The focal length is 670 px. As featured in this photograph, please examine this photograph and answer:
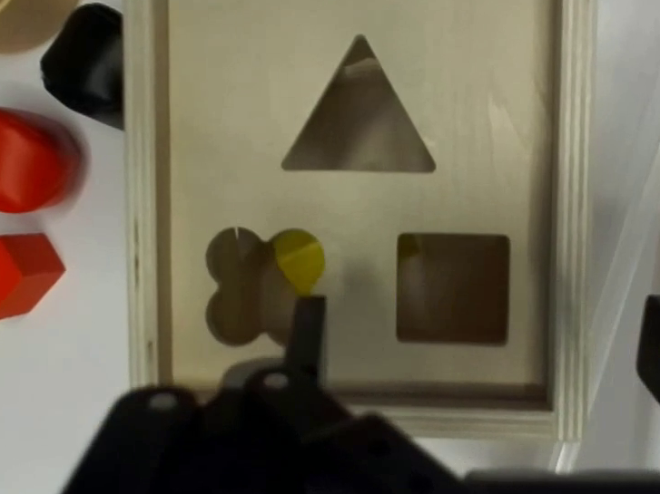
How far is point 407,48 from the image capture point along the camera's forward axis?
206 mm

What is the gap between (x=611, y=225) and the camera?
0.326m

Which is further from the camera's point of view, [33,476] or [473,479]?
[33,476]

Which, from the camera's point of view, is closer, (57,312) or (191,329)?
(191,329)

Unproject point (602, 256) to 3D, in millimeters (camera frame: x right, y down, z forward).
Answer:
(136, 5, 326)

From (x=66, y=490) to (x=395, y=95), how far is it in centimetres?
15.1

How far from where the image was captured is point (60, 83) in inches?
12.25

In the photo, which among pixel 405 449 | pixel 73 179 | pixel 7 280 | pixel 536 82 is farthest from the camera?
pixel 73 179

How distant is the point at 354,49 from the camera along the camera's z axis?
0.208 m

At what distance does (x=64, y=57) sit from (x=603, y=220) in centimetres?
26.8

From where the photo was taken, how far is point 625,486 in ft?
0.304

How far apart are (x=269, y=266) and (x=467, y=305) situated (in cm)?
6.5

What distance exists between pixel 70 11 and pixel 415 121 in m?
0.231

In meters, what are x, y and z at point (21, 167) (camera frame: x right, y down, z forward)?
(-0.146, -0.038, 0.322)

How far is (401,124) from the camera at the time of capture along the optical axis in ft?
0.680

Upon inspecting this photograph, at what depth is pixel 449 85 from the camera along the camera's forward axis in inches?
8.05

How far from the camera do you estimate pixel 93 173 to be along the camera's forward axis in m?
0.361

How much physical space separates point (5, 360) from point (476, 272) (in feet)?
0.935

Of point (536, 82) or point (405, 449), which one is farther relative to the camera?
point (536, 82)

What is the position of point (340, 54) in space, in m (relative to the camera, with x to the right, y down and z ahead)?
(0.004, -0.060, 0.209)

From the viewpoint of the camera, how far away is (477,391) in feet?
0.683

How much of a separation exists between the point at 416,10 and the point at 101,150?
0.216 m

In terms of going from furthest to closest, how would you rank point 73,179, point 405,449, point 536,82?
point 73,179 → point 536,82 → point 405,449
